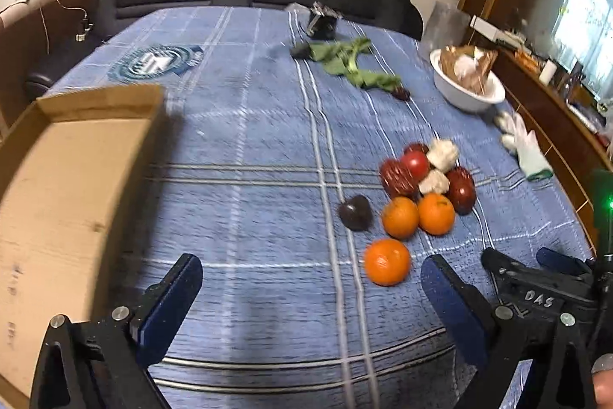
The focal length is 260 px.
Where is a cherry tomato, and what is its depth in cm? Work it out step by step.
Pixel: (414, 160)
Endpoints: (408, 151), (426, 176)
Size in pixels = √((426 − 408)² + (176 − 151)²) = 31 px
True size ≈ 2.9 cm
Distance from the camera = focal length × true size ÷ size in pixels = 260 × 2.9 ÷ 31 = 24.3 cm
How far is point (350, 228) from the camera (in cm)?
19.5
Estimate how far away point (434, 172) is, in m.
0.23
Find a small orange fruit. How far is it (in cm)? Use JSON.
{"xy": [385, 259], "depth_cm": 16.0}
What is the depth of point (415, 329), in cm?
14.9
